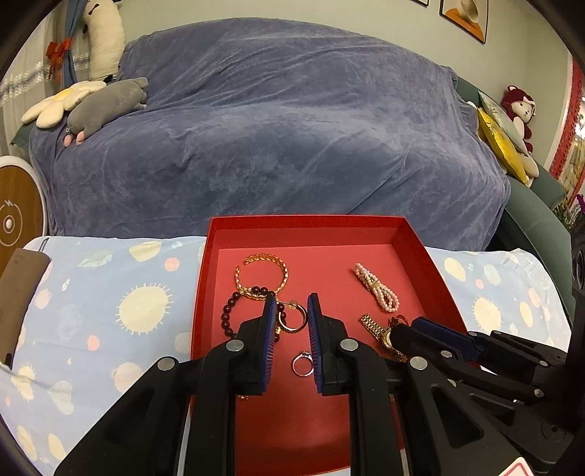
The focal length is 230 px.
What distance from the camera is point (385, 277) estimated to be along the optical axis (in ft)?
0.85

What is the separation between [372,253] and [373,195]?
1.513 feet

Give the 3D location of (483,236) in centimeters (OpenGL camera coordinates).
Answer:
(88.0, 4.6, -78.0)

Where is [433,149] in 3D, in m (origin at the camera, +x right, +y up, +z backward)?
(0.527, 0.364, -0.685)

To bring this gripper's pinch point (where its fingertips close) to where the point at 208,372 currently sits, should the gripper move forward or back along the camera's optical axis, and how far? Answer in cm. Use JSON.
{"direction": "back", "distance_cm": 6.8}

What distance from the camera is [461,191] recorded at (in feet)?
2.28

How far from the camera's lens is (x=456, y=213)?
2.391ft

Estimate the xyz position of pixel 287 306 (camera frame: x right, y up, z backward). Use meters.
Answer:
(-0.007, -0.060, -0.222)

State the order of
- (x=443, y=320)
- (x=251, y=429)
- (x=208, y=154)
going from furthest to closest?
(x=208, y=154) → (x=443, y=320) → (x=251, y=429)

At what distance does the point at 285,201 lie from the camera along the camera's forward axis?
2.211ft

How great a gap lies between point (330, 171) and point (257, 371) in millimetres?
636

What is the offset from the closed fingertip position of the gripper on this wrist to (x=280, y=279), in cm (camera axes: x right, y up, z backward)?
(-1.5, -0.1, -11.4)

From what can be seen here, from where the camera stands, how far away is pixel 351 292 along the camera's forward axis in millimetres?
243

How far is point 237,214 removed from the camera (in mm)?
688

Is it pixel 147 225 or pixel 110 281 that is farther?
pixel 147 225

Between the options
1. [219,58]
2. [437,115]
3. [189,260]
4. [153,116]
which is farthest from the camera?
[437,115]

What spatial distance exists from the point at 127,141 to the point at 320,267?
0.73 metres

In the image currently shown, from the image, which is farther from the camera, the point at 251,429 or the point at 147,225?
the point at 147,225

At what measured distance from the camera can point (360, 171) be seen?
642mm

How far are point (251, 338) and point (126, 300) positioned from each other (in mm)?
203

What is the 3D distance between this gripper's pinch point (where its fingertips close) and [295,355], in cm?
8.7

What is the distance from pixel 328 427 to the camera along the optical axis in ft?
0.47

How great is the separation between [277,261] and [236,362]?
0.609 feet

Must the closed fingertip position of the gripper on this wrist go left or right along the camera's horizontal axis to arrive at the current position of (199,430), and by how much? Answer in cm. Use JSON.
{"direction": "left", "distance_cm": 2.4}

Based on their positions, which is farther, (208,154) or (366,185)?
(366,185)

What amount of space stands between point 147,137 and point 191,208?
0.946 ft

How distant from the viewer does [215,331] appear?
0.641ft
